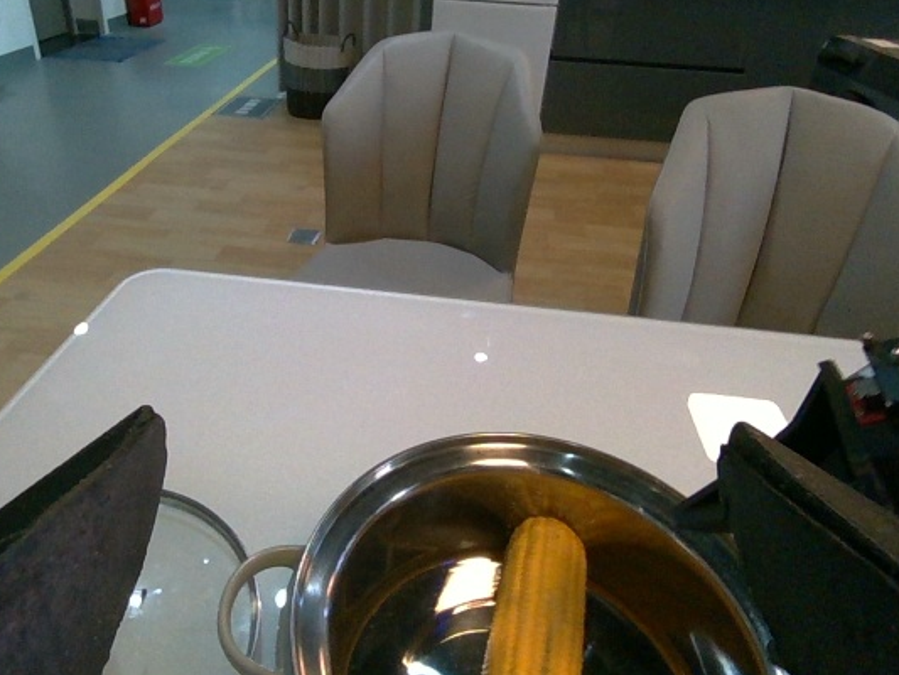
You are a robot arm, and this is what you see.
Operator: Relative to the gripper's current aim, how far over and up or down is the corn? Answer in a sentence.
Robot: The end effector points straight at the corn after shifting 7.1 centimetres to the right and 23.8 centimetres down.
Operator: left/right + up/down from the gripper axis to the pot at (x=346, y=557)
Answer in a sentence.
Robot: Aiming the tool tip at the pot without moving forward requires 2.5 centimetres to the left and 21.8 centimetres down.
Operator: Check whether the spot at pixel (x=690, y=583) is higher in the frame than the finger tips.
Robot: No.
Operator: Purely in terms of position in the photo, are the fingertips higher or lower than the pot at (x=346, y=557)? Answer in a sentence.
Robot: The fingertips are higher in the photo.
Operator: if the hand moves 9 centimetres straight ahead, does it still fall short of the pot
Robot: Yes.
